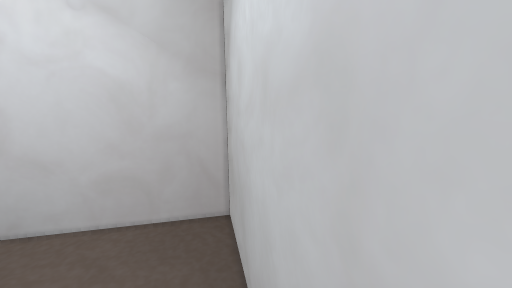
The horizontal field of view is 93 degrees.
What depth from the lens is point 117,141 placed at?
1.59 m

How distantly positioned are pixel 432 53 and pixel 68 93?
71.49 inches

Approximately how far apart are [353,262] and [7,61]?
76.95 inches

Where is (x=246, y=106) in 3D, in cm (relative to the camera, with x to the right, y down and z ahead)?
(-3.7, -14.5, 95.0)

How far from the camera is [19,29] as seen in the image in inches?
53.64

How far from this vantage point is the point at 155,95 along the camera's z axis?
5.185ft

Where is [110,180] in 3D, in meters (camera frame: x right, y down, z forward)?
(-0.961, 0.241, 1.627)

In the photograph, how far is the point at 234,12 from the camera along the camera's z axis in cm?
112.6

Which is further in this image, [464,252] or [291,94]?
[291,94]

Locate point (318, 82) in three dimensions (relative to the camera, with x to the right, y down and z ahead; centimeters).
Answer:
(9.2, -9.0, 36.2)

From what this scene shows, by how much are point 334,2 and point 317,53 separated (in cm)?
6.9

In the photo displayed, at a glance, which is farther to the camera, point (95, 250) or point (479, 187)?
point (95, 250)

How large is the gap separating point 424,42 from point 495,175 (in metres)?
0.11

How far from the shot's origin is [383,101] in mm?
235

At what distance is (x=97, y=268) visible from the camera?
1.31 m

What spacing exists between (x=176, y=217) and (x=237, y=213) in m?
0.61

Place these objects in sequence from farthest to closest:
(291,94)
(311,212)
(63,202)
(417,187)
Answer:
(63,202) > (291,94) > (311,212) > (417,187)

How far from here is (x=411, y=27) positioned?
200 mm

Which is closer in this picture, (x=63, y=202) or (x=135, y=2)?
(x=135, y=2)

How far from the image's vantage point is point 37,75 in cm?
142.3

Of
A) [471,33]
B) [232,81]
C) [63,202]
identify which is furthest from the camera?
[63,202]

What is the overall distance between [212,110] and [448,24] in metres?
1.57

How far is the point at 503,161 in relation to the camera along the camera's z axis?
0.14 metres
